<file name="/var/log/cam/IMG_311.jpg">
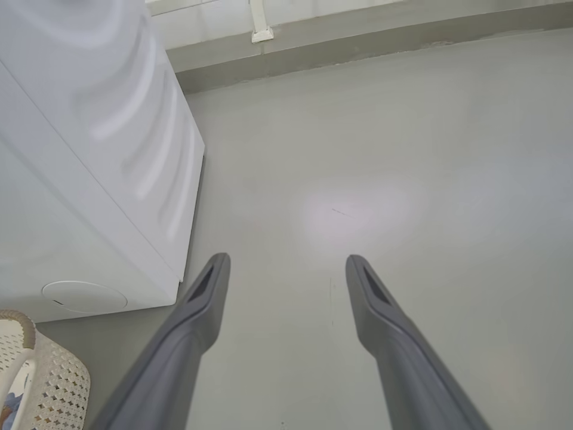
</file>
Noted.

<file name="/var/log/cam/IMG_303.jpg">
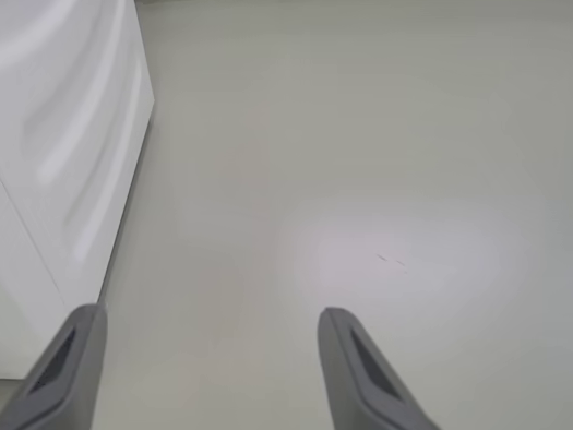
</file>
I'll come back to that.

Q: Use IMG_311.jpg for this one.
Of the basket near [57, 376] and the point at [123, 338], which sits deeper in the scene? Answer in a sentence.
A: The point at [123, 338] is further.
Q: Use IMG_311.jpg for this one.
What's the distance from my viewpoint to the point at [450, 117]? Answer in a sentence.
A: The depth is 60.2 cm.
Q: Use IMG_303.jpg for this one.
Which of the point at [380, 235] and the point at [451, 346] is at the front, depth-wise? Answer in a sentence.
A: The point at [451, 346] is closer.
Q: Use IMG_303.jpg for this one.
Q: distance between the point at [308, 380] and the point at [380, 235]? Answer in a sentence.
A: My estimate is 16.4 cm.
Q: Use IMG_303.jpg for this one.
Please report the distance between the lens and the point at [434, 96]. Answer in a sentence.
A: Its depth is about 66.6 cm.
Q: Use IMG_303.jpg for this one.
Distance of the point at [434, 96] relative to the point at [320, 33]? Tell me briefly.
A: Close to 20.6 cm.
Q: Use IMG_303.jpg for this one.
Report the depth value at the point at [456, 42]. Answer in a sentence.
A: That's 74.4 cm.
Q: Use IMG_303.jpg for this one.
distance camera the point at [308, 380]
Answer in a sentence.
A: That's 42.0 cm.
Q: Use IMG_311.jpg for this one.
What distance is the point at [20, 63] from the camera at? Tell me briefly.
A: About 21.7 cm from the camera.
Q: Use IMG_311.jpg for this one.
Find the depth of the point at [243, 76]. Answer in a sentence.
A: I'd say 83.9 cm.
